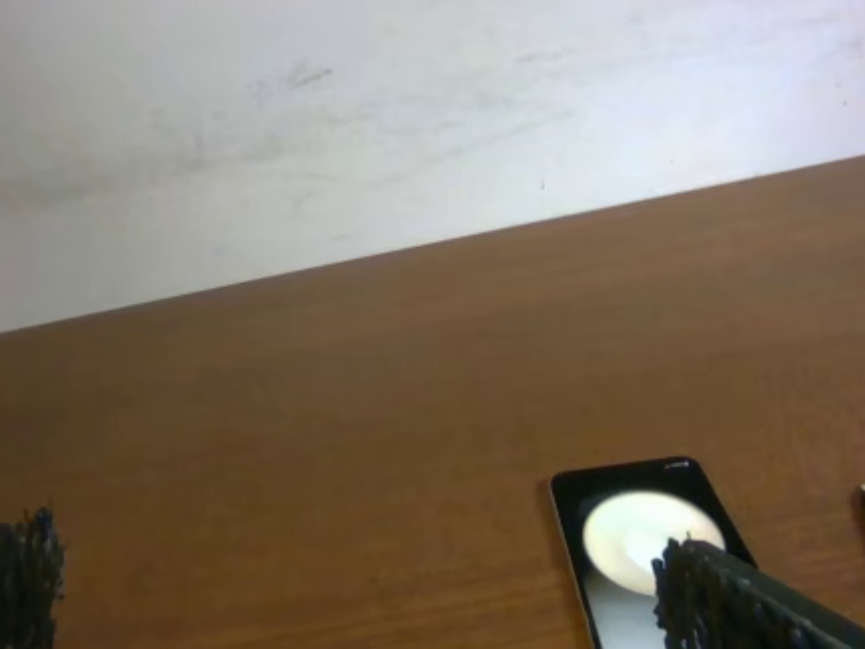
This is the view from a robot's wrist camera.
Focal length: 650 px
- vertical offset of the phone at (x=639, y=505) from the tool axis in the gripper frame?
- down 126 millimeters
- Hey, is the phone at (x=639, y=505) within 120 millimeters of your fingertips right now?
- nope
